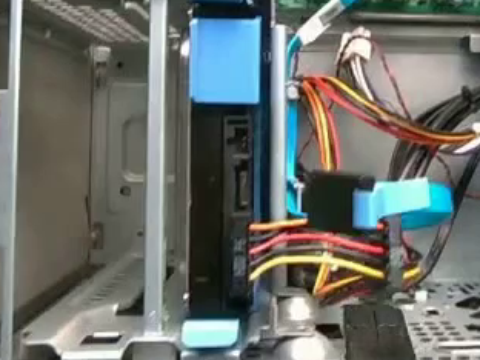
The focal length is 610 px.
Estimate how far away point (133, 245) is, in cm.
33.8
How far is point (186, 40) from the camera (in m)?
0.200
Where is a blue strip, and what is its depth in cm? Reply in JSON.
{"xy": [199, 334], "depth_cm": 18.1}
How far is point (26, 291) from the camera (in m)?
0.229
